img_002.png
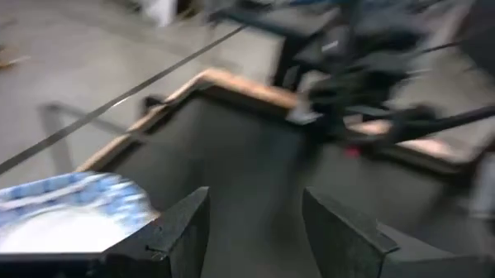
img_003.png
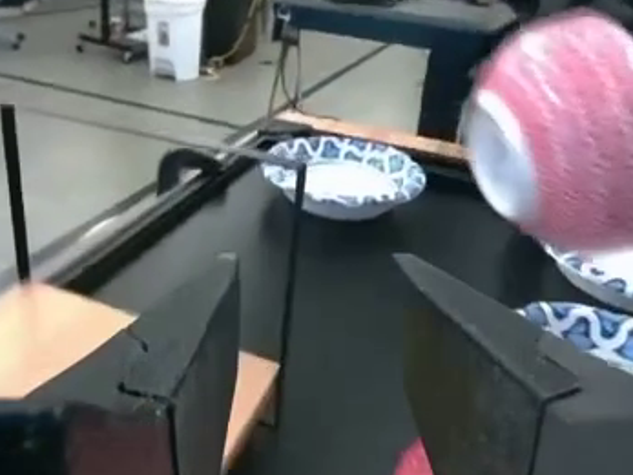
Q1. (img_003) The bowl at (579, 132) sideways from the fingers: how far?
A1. 4.6 in right.

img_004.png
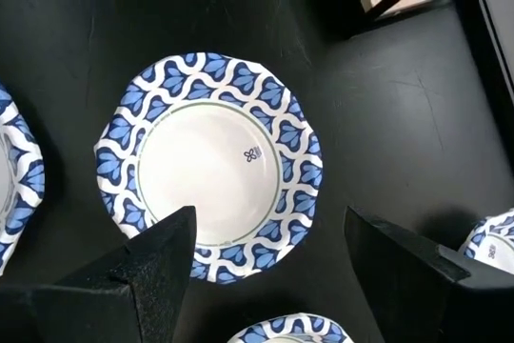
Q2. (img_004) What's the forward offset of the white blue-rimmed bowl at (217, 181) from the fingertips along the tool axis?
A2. About 6.8 in.

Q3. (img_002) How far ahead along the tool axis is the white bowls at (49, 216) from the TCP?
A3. About 6.7 in.

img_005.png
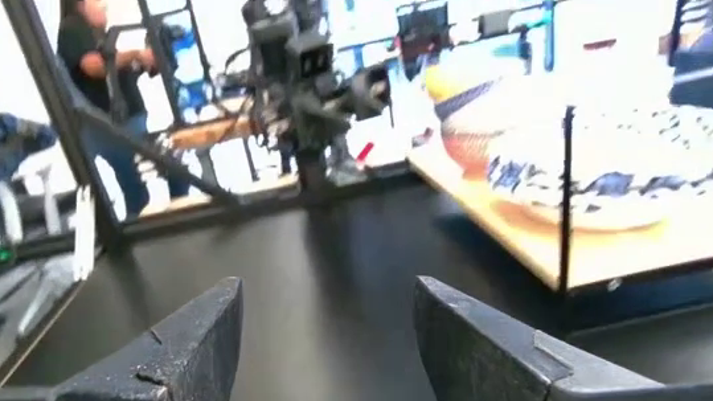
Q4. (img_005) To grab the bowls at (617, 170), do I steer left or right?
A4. Right.

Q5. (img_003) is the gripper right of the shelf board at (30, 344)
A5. Yep.

